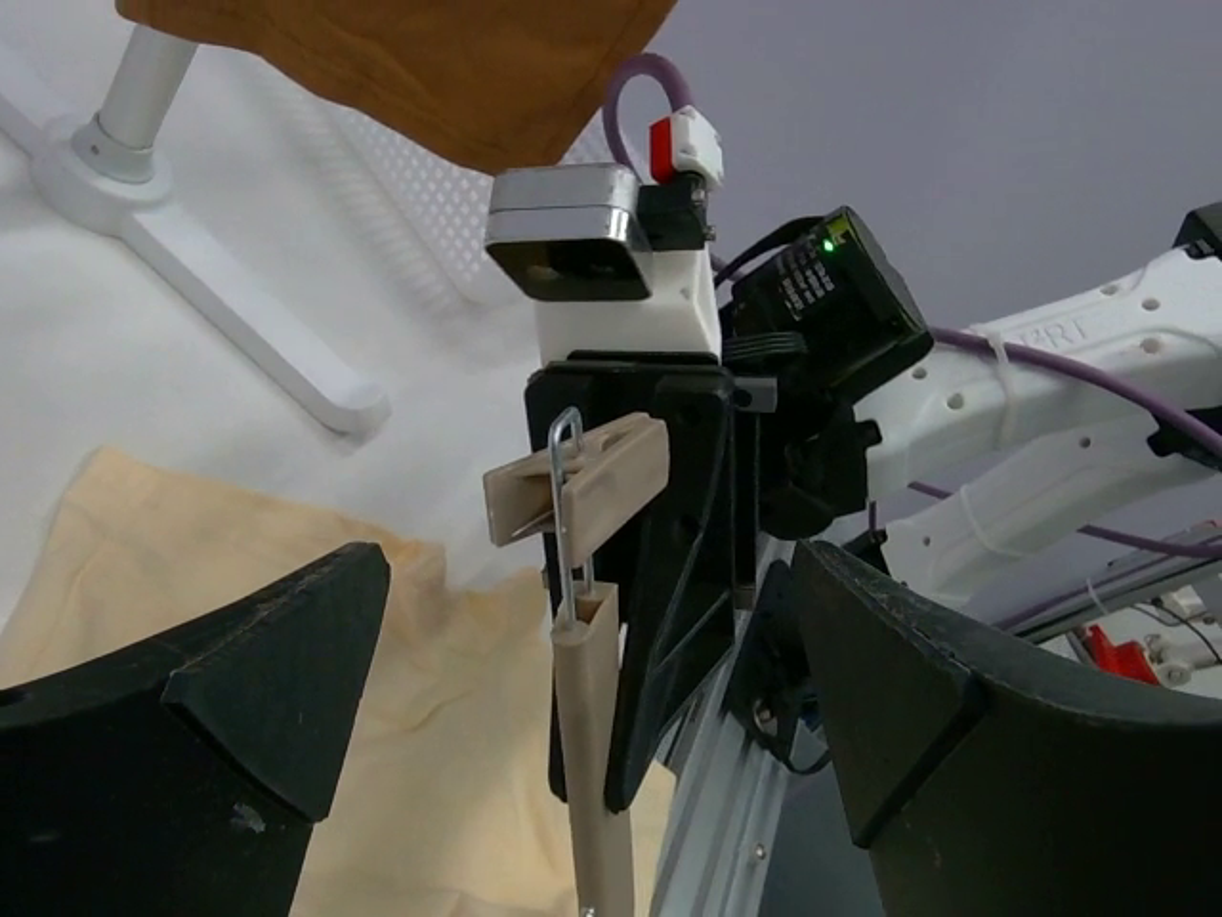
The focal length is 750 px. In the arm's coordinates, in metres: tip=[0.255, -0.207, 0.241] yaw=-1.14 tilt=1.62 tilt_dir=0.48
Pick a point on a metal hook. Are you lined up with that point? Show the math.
Metal hook: at (569, 419)
Where the gripper would land if lowered straight down: (183, 830)
Gap right in the picture ~ 0.000 m
Gap up in the picture ~ 0.044 m
Picture right, in the arm's axes = (cos(yaw), sin(yaw)) = (cos(-1.14), sin(-1.14)) = (0.418, -0.909)
Picture up, in the arm's axes = (-sin(yaw), cos(yaw)) = (0.909, 0.418)
Move = gap right * picture right + gap up * picture up = 0.000 * (0.418, -0.909) + 0.044 * (0.909, 0.418) = (0.040, 0.018) m
New position = tip + move = (0.255, -0.207) + (0.040, 0.018) = (0.295, -0.189) m
Length of the move = sqrt(0.040**2 + 0.018**2) = 0.044 m
Lined up (within 0.02 m)? 0.044 >= 0.02, so no
